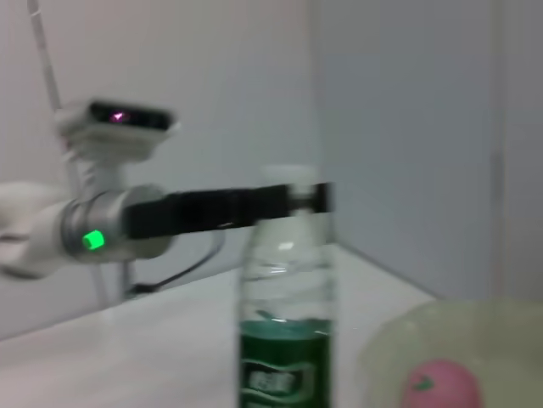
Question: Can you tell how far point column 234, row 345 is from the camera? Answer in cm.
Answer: Approx. 64.4 cm

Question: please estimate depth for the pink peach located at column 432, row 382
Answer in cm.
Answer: Approx. 42.8 cm

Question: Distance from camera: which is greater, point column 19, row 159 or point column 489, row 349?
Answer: Point column 19, row 159

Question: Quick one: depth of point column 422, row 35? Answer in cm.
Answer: Approx. 60.4 cm

